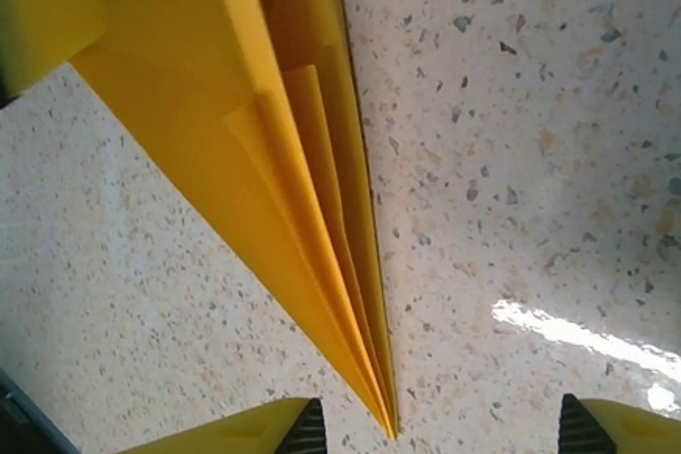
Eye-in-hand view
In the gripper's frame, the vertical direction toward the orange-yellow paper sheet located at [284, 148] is up.
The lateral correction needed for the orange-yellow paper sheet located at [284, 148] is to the left.
